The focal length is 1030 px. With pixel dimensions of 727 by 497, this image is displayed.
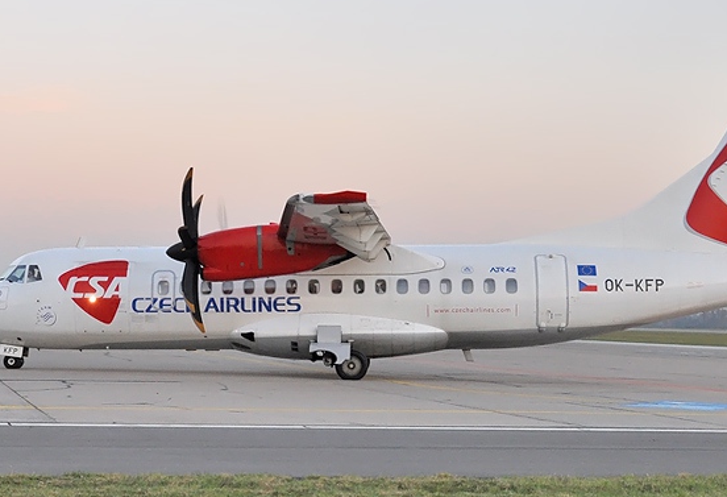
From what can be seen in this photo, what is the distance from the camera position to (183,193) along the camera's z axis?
927 inches

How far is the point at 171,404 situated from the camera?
58.3ft

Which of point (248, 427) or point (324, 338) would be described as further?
point (324, 338)

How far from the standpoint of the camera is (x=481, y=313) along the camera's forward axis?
2498 cm

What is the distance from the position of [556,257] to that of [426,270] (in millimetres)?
3079

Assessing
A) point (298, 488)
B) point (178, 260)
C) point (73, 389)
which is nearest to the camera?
point (298, 488)

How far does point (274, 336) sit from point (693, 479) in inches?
583

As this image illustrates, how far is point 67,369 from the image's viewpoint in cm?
2666

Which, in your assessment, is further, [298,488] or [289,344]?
[289,344]

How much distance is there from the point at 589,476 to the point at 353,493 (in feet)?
9.59

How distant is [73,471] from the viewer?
33.4 feet

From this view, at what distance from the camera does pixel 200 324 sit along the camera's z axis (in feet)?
80.1

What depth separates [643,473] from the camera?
1135cm

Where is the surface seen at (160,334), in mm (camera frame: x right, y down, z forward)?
(-5012, 2116, 25081)

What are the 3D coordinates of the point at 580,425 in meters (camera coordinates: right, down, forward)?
(3.24, 2.67, 16.04)

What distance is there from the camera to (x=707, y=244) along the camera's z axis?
82.8 feet

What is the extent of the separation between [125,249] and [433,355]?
16592mm

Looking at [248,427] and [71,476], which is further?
[248,427]

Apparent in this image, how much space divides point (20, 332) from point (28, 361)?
439cm

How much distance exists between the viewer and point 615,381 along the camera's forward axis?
27.2 meters

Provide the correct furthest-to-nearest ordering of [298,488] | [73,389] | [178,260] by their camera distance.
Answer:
[178,260]
[73,389]
[298,488]

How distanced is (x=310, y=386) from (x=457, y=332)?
434 cm

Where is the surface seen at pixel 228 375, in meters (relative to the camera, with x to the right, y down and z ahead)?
(-3.46, 3.24, 26.21)
